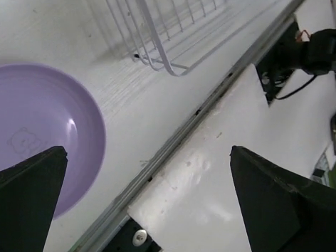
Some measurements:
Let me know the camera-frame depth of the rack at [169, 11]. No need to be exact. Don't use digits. forty-five centimetres
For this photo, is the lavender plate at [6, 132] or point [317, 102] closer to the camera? the lavender plate at [6, 132]
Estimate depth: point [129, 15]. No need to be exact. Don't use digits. forty centimetres
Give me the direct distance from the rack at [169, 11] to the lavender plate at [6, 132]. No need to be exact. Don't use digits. thirty centimetres
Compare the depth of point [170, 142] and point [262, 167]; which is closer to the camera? point [262, 167]
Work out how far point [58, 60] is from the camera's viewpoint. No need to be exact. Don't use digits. thirty-four centimetres
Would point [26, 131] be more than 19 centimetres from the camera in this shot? yes
